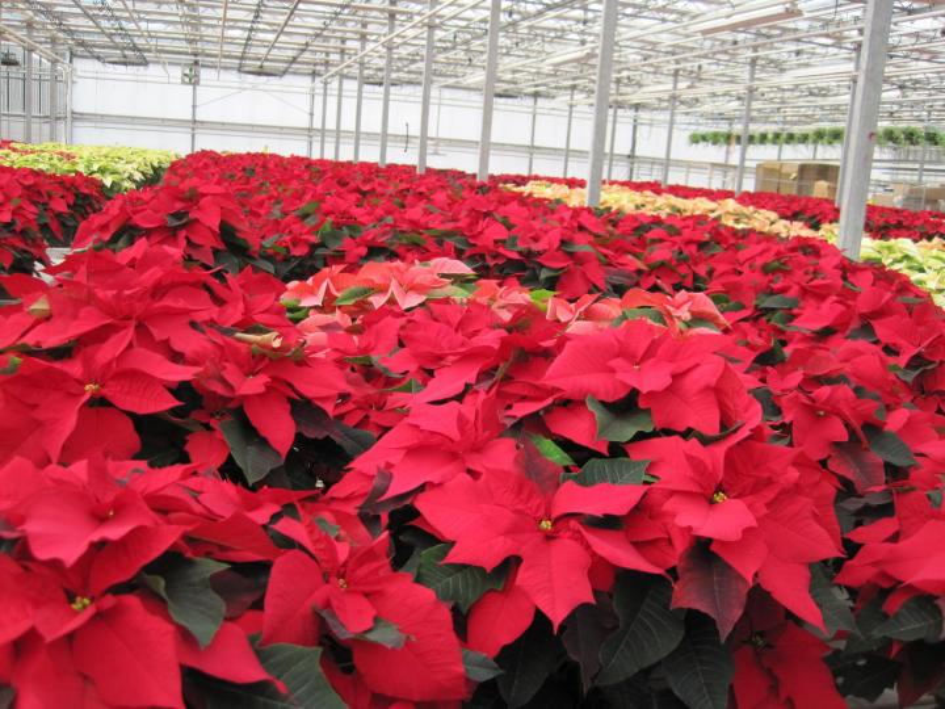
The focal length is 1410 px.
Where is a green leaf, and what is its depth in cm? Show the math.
Location: (639, 628)
Edges: (614, 683), (658, 579)
Size in the image = √((658 - 614)² + (683 - 579)²) = 113 px
Physical size ≈ 10.9 cm
Distance from the camera = focal length × physical size / size in the image = 1410 × 10.9 / 113 = 136.0 cm
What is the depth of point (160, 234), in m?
1.73
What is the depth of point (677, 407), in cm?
141.6
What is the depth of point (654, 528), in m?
1.37
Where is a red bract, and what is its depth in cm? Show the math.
Location: (534, 529)
Edges: (416, 500), (658, 569)
Size in the image = √((658 - 416)² + (569 - 500)²) = 252 px
Physical size ≈ 24.3 cm
Distance from the camera = focal length × physical size / size in the image = 1410 × 24.3 / 252 = 136.0 cm
